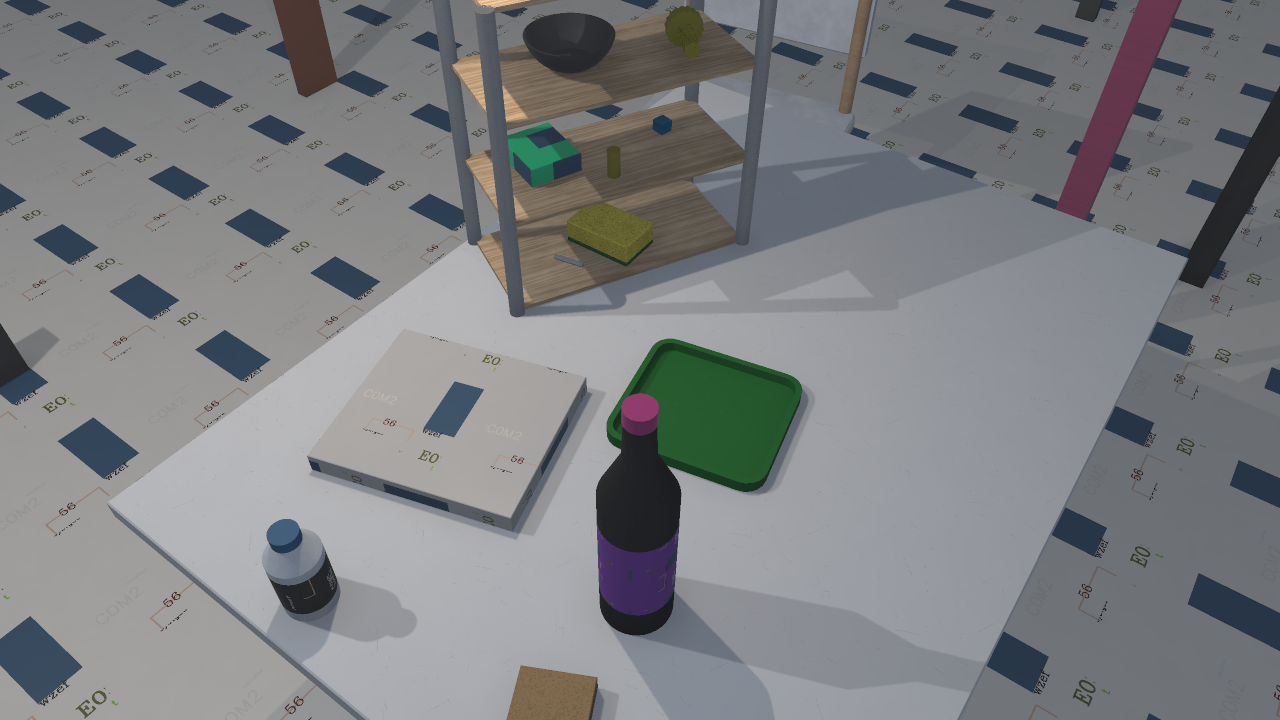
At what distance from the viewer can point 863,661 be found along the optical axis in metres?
0.931

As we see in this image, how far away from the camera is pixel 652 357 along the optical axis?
47.21 inches

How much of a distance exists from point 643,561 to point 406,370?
1.498ft

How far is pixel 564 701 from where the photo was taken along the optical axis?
2.875 ft

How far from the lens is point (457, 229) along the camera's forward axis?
253.1 centimetres

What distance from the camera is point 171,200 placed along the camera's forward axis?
2.605m

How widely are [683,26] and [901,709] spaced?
0.821 metres

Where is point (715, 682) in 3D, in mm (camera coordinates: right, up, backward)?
(73, -311, -914)

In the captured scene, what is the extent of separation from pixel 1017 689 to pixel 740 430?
89.3cm

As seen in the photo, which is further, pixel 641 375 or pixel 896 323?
pixel 896 323

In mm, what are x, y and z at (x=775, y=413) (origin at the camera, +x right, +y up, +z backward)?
(165, -65, -1152)

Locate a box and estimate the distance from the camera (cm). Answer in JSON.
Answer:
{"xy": [542, 155], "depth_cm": 123.2}

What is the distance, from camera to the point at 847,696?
0.906 meters

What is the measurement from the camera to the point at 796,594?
98.2cm

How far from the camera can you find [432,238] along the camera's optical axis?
2503 mm

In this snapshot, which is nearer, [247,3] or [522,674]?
[522,674]

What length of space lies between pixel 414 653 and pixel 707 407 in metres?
0.443

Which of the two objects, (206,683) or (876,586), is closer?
(876,586)
